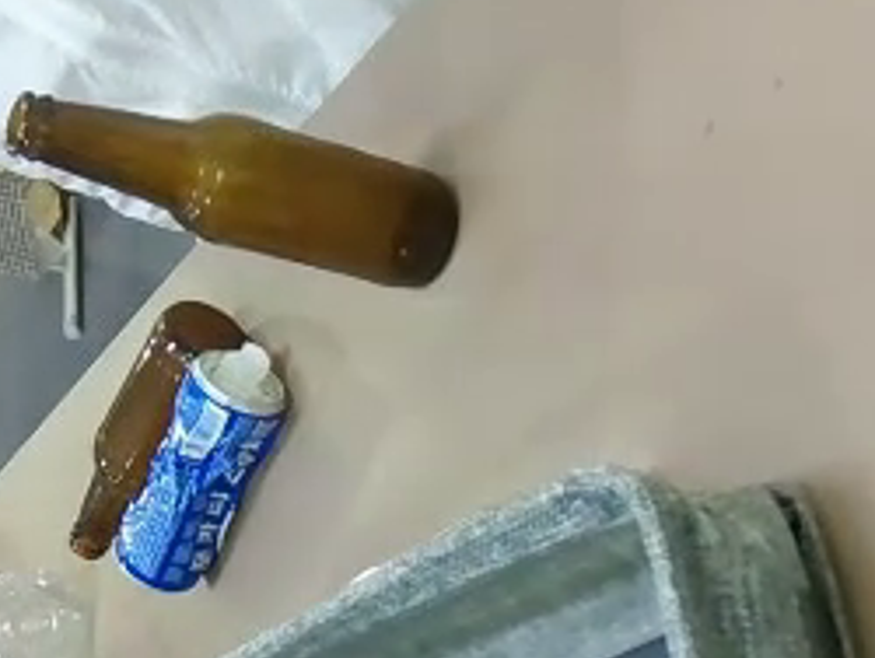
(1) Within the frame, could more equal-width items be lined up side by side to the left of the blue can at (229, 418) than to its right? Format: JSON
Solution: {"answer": "no"}
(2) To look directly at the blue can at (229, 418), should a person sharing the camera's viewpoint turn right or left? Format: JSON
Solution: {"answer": "left"}
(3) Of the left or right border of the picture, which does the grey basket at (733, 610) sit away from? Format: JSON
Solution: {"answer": "left"}
